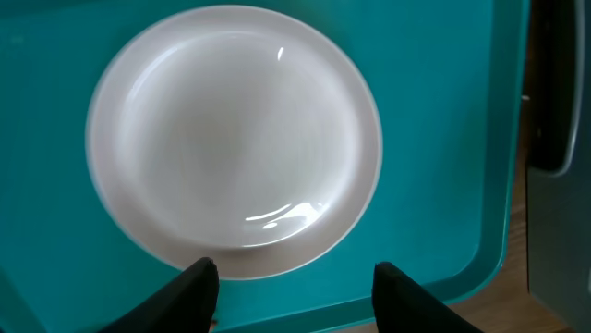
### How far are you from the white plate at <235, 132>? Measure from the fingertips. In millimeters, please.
131 millimeters

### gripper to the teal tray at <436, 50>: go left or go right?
right

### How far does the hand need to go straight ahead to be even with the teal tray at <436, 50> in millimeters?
147 millimeters

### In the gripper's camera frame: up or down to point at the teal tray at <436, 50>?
up

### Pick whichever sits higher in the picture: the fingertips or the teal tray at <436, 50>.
the teal tray at <436, 50>

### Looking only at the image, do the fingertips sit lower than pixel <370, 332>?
no

